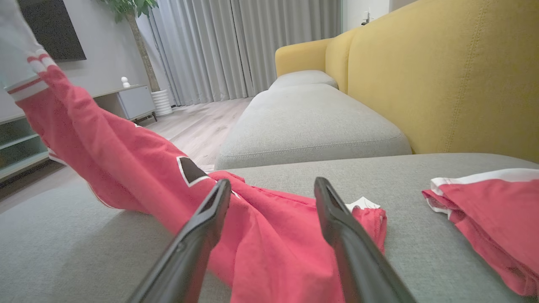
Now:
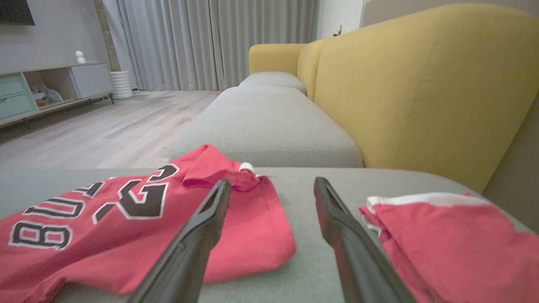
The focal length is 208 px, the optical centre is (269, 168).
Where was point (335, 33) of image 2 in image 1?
[363, 22]
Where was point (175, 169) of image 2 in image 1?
moved
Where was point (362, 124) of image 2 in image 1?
[407, 109]
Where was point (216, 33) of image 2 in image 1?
[242, 42]
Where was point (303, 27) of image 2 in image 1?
[327, 22]
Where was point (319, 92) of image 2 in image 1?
[352, 84]
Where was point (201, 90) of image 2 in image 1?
[232, 99]
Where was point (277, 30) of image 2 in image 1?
[300, 30]
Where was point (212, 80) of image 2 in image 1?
[242, 88]
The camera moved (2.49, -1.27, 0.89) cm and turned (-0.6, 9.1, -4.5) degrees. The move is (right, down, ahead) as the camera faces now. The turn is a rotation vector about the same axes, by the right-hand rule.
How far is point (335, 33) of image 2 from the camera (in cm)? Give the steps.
Same point in image 1: (363, 22)
Lens distortion: small
Corrected for the turn = (363, 22) rotated by (0.6, -9.1, 4.5) degrees = (336, 34)
Disparity in x = 336 - 335 = 1 px, too small to triangulate
Estimated depth ≈ 203.7 cm
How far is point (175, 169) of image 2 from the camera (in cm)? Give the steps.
Same point in image 1: it moved, so can't triangulate
Estimated depth ≈ 26.0 cm
